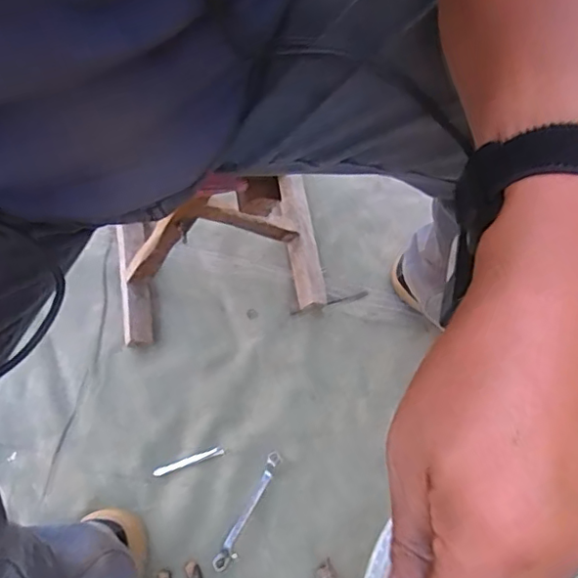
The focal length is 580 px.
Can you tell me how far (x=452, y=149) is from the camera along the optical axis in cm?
33.5

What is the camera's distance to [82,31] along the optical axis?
8.60 inches

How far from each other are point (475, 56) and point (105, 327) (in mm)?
646

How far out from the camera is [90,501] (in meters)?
0.707

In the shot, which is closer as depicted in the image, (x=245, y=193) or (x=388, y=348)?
(x=245, y=193)

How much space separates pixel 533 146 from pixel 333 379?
0.553 m

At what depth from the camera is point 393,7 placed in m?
0.333

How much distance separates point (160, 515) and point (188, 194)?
42.6 centimetres

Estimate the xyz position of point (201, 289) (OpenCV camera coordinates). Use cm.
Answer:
(-11.3, 0.1, 80.5)

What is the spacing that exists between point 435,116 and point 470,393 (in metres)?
0.201

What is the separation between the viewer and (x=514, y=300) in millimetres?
186

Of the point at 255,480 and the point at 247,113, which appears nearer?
the point at 247,113

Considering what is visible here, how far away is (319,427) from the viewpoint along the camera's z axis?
70.4cm

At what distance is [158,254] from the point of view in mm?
726

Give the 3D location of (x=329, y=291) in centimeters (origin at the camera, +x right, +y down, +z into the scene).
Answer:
(5.7, 0.5, 77.2)

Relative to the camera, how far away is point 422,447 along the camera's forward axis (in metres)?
0.183

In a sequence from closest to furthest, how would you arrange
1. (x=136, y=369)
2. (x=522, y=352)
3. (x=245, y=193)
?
1. (x=522, y=352)
2. (x=245, y=193)
3. (x=136, y=369)

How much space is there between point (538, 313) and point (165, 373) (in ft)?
2.085

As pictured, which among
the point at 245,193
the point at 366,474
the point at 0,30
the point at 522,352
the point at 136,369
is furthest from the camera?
the point at 136,369

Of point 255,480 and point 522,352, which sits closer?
point 522,352

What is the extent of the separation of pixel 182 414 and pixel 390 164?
1.551 feet

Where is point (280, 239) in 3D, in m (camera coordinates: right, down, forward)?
(-0.008, -0.066, 0.782)

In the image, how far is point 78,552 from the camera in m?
0.556
